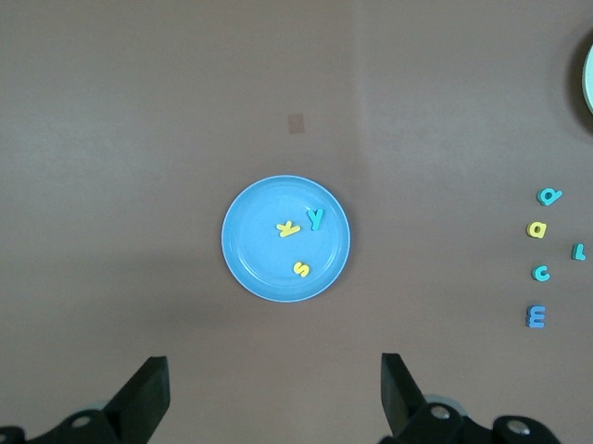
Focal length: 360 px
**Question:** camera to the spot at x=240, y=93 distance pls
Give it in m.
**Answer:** About 0.554 meters.

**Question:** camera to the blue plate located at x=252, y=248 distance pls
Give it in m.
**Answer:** About 0.574 meters.

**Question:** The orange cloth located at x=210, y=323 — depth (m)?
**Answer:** Orange cloth not visible.

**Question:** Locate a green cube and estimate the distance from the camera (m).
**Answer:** Not in the image.

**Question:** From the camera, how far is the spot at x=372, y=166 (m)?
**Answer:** About 0.565 meters.

